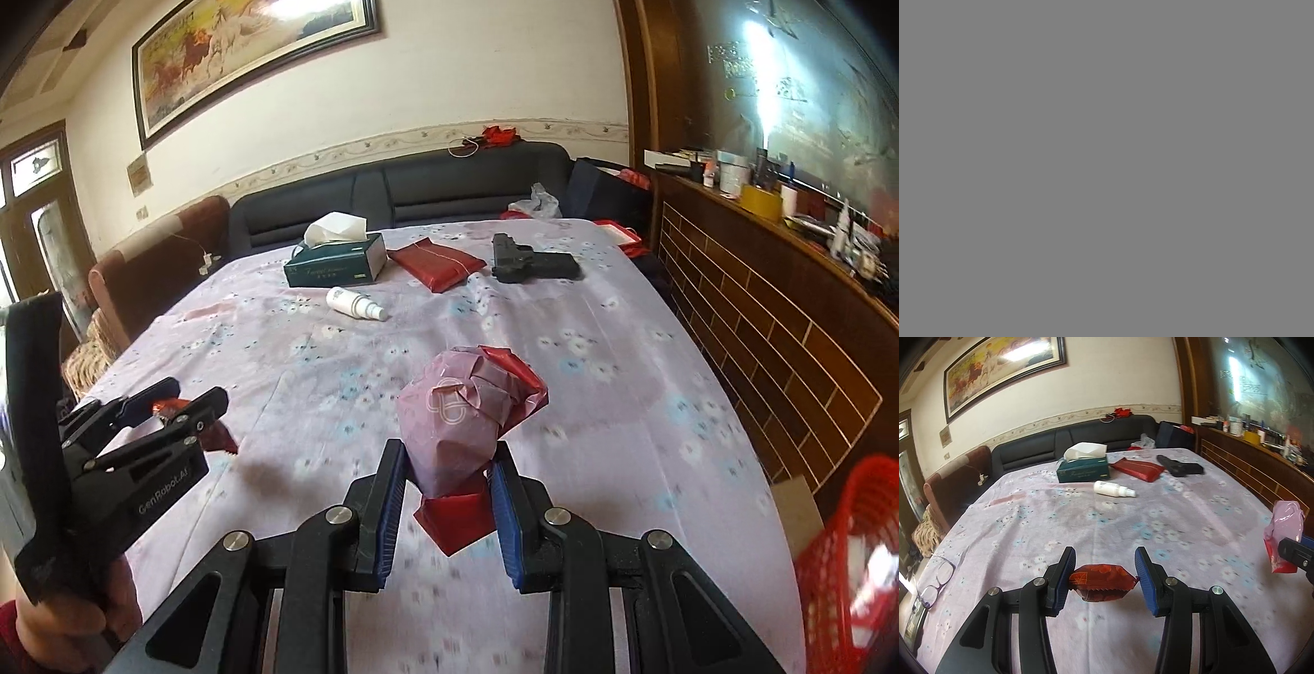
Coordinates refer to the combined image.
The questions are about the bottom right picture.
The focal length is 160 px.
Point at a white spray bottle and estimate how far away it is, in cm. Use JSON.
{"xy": [1113, 490], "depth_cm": 34.6}
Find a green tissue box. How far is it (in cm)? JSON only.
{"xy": [1083, 471], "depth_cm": 41.3}
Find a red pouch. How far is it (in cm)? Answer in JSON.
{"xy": [1138, 468], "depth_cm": 44.3}
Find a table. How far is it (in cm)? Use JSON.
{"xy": [1158, 524], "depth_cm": 26.6}
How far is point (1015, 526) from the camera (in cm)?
30.4
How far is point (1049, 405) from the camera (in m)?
1.347
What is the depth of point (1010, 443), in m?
1.383
